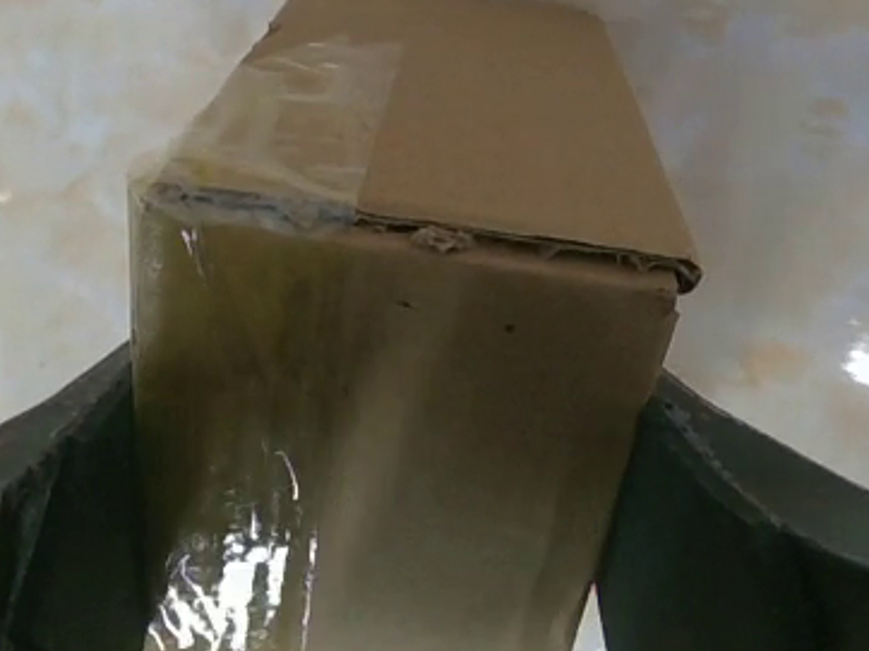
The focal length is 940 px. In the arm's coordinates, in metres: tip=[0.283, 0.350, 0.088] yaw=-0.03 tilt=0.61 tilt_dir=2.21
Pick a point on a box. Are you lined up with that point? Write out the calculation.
Box: pixel (414, 253)
Going straight down, the gripper lands at: (382, 342)
Gap right in the picture ≈ 0.019 m
Gap up in the picture ≈ 0.035 m
Picture right, in the arm's axes = (cos(yaw), sin(yaw)) = (cos(-0.03), sin(-0.03)) = (1.000, -0.030)
Picture up, in the arm's axes = (-sin(yaw), cos(yaw)) = (0.030, 1.000)
Move = gap right · picture right + gap up · picture up = 0.019 · (1.000, -0.030) + 0.035 · (0.030, 1.000) = (0.020, 0.034) m
Target = tip + move = (0.283, 0.350) + (0.020, 0.034) = (0.303, 0.384) m
Length of the move = √(0.020² + 0.034²) = 0.039 m
Lined up (within 0.02 m)? 0.039 ≥ 0.02, so no
